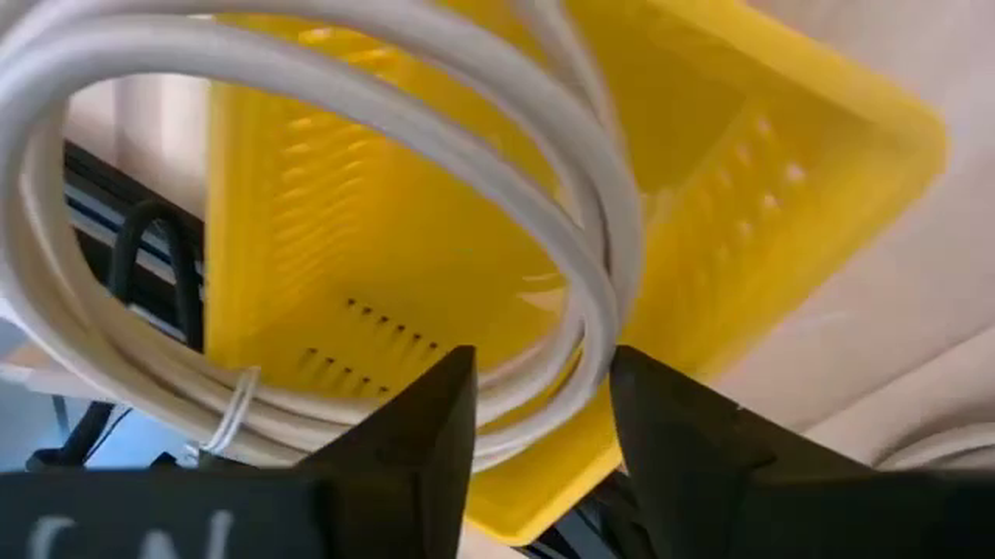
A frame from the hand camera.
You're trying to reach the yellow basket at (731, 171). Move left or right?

That's right.

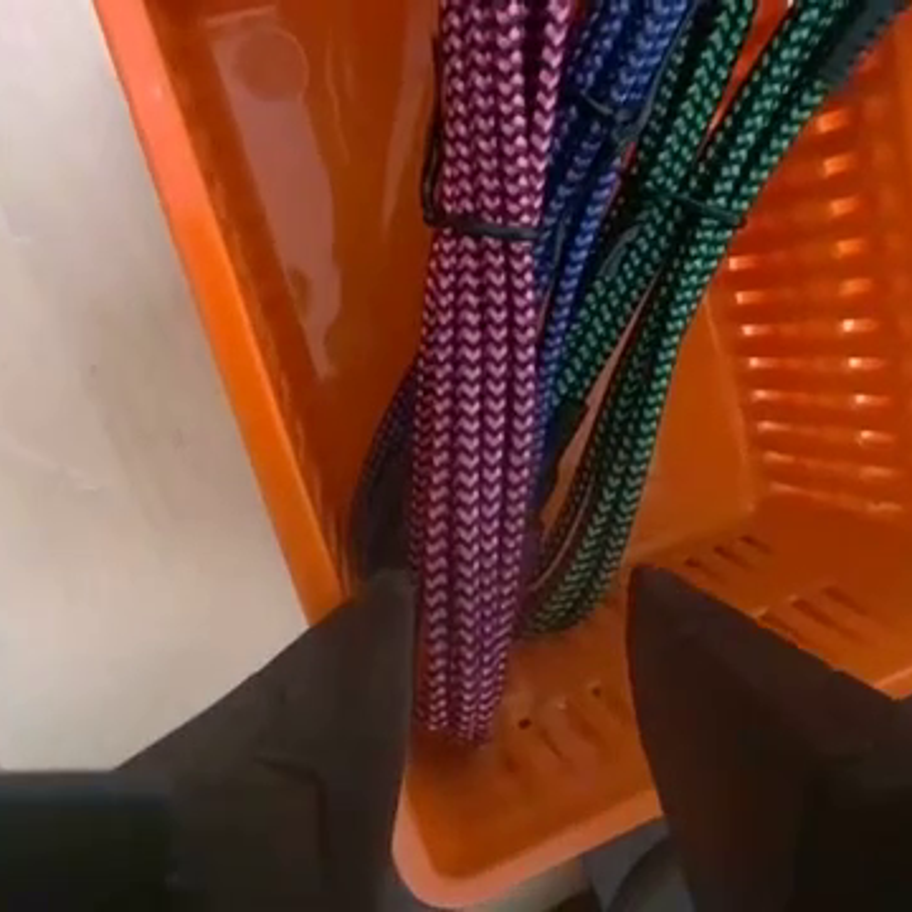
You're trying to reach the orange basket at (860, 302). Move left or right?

That's right.

